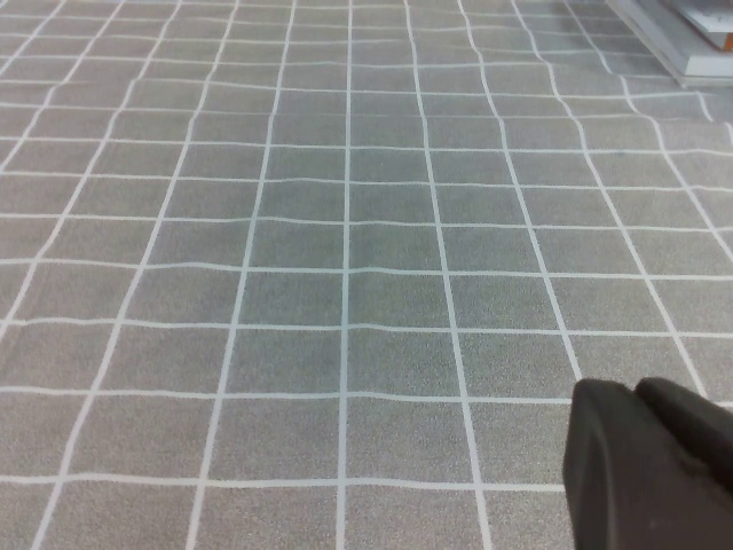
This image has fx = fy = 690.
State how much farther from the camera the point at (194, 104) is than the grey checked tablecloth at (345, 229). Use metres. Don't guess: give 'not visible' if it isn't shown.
Something like 0.102 meters.
